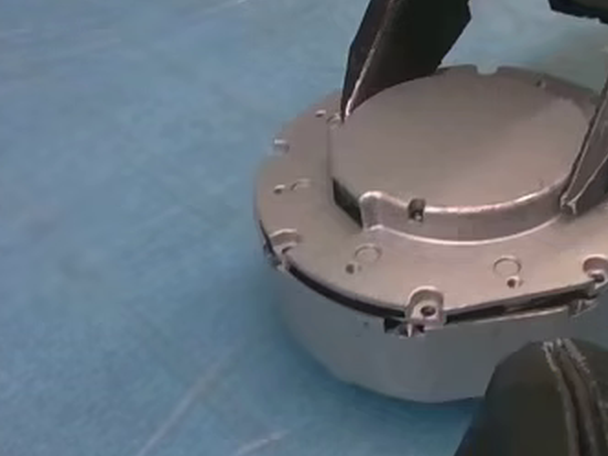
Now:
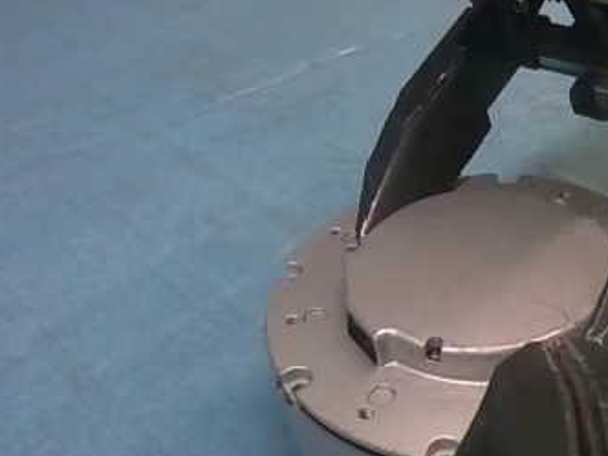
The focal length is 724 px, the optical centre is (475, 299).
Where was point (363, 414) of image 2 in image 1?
[350, 269]
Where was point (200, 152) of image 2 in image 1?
[189, 60]
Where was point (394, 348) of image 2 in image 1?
[379, 211]
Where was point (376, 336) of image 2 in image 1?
[361, 199]
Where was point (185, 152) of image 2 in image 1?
[175, 59]
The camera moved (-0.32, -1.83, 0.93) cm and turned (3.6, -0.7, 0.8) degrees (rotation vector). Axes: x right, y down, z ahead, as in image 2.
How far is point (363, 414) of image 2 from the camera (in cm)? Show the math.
Same point in image 1: (350, 269)
Lens distortion: small
With the camera's turn undone = (350, 269) rotated by (-3.6, 0.7, -0.8) degrees = (359, 316)
Disparity in y = 316 − 414 = -98 px
Pixels from centre = 316 − 299 = 17 px
Depth = (focal length × move down − pixels from centre × move ahead) / disparity = (724 × (-1.83) − 17 × 0.93) / (-98) = (-1324.92 − 15.81) / (-98) = -1340.73 / (-98) = 13.7 cm
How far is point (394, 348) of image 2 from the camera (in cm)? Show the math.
Same point in image 1: (379, 211)
Lens distortion: small
With the camera's turn undone = (379, 211) rotated by (-3.6, 0.7, -0.8) degrees = (388, 258)
Disparity in y = 258 − 348 = -90 px
Pixels from centre = 258 − 299 = -41 px
Depth = (focal length × move down − pixels from centre × move ahead) / disparity = (724 × (-1.83) − (-41) × 0.93) / (-90) = (-1324.92 − (-38.13)) / (-90) = -1286.79 / (-90) = 14.3 cm
